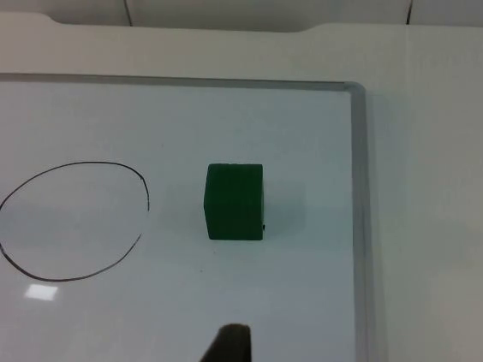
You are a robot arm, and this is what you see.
Operator: gripper aperture needed for the green cube?
A) 8.7 cm B) 27.2 cm C) 4.9 cm D) 15.4 cm
Robot: C
Operator: What distance separates the green cube from the camera?
A) 127.7 cm B) 89.1 cm C) 62.2 cm D) 43.4 cm
Robot: D
Operator: camera to the circle distance pls
A) 54.2 cm B) 82.2 cm
Robot: A
